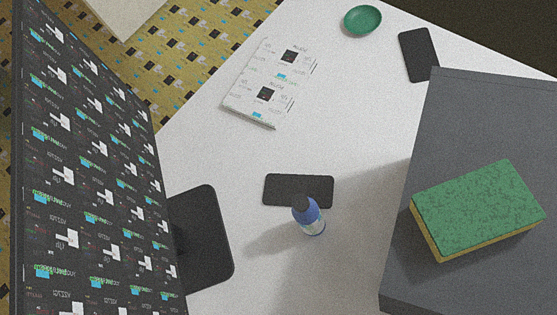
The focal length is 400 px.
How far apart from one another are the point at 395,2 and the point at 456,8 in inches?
7.98

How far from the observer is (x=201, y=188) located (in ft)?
2.934

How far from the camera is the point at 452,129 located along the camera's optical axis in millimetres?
510

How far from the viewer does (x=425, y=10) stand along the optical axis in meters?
1.155

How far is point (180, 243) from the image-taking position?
2.709ft

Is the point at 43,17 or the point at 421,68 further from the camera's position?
the point at 421,68

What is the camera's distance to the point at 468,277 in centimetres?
43.8

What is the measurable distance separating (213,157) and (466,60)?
60.5 centimetres

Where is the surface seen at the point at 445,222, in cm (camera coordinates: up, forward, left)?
(-6.9, 42.9, -17.8)

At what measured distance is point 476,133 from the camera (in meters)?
0.501

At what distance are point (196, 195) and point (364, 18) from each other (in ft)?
1.937

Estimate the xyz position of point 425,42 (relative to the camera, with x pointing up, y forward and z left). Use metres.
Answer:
(0.261, 0.916, -0.336)

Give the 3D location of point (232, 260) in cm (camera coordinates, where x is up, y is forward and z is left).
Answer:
(-20.8, 81.5, 9.3)

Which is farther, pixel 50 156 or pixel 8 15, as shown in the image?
pixel 8 15

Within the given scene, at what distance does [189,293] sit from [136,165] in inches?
10.91

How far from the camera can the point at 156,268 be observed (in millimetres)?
664

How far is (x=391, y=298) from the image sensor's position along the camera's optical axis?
1.502ft

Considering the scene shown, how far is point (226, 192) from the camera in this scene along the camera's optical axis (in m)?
0.887

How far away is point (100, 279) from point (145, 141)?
376 mm

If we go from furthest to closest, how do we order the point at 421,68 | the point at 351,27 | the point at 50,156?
the point at 351,27 → the point at 421,68 → the point at 50,156

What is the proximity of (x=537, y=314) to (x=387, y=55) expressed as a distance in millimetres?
659

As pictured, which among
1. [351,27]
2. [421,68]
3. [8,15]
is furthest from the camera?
[8,15]

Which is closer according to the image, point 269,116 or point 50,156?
point 50,156
